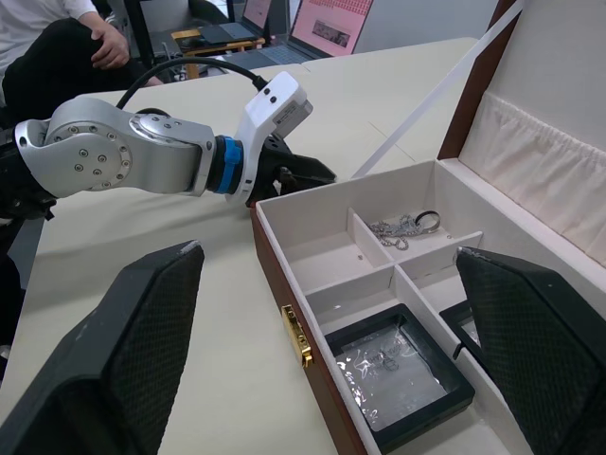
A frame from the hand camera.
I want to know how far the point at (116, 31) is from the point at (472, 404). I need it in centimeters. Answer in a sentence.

A straight line from the point at (116, 31) to the point at (472, 404) would be 118.3 cm long.

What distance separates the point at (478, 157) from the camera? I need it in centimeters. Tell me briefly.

The depth at the point at (478, 157) is 30.2 cm.

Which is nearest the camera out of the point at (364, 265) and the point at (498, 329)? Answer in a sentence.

Between the point at (364, 265) and the point at (498, 329), the one that comes first in depth is the point at (498, 329).

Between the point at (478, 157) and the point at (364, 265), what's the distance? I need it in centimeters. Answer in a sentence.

The straight-line distance between the point at (478, 157) and the point at (364, 265) is 13.0 cm.

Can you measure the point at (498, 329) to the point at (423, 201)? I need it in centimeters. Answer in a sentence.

A straight line from the point at (498, 329) to the point at (423, 201) would be 25.8 cm long.

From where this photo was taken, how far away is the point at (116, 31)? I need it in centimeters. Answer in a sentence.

The point at (116, 31) appears at a camera distance of 100.2 cm.

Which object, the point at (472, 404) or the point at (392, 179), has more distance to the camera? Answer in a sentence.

As for the point at (472, 404) and the point at (392, 179), the farther away is the point at (392, 179).

